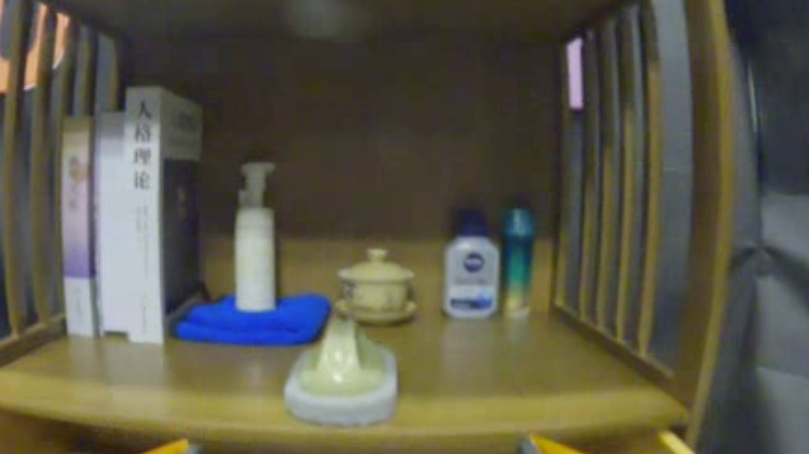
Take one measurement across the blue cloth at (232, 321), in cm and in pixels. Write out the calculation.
True span ≈ 14.4 cm
Edges: (179, 323), (326, 319)
Span in pixels = √((326 - 179)² + (323 - 319)²) = 147 px
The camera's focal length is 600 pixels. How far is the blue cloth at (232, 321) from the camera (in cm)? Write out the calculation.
Depth = focal length × true span / span in pixels = 600 × 14.4 / 147 = 58.8 cm
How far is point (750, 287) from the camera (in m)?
0.888
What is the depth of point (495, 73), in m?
0.682
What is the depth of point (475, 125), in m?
0.687
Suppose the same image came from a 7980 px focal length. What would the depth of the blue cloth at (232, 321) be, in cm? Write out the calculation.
Depth = focal length × true span / span in pixels = 7980 × 14.4 / 147 = 781.7 cm
